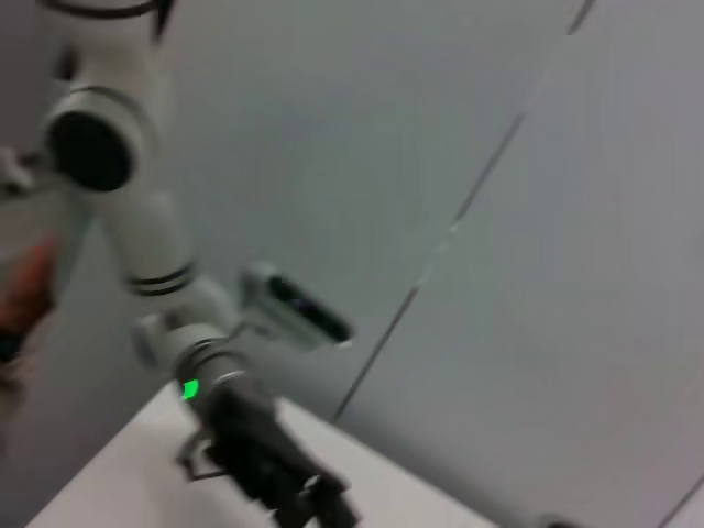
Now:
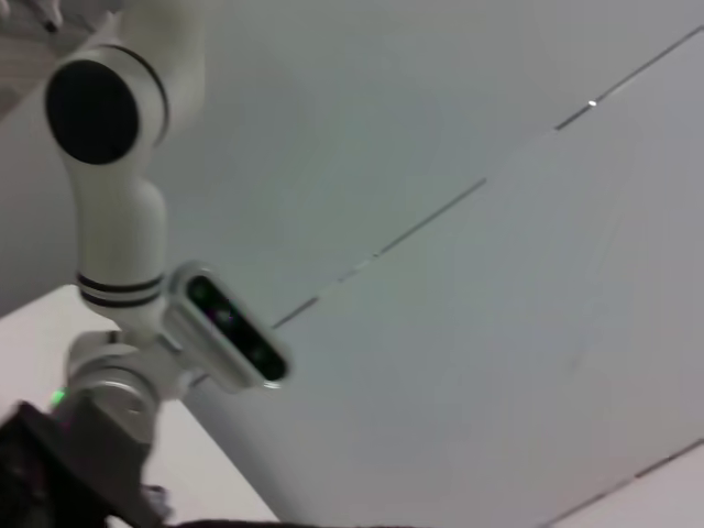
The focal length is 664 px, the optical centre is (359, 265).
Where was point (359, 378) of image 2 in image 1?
[487, 350]
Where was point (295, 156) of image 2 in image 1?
[341, 165]
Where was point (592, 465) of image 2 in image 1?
out of view
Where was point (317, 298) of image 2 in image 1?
[416, 289]
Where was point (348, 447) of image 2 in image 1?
[505, 420]
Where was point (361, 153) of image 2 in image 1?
[400, 135]
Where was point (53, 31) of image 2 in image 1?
hidden
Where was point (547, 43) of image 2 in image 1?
out of view
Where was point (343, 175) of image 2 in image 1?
[392, 163]
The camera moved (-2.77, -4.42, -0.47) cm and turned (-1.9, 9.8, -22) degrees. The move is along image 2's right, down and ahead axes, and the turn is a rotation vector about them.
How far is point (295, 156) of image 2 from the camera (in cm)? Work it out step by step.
Match in image 1: (341, 165)
Lens distortion: small
Corrected for the turn = (341, 165) rotated by (1.9, -9.8, 22) degrees = (272, 120)
Disparity in y = 120 - 156 = -36 px
Pixels from centre = 120 - 265 = -145 px
Depth = (focal length * move down - pixels from centre * move ahead) / disparity = (664 * (-4.42) - (-145) * (-0.47)) / (-36) = (-2934.88 - 68.15) / (-36) = -3003.03 / (-36) = 83.4 cm
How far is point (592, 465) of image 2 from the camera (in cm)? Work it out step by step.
Match in image 1: out of view, so can't triangulate
Depth: about 86.4 cm
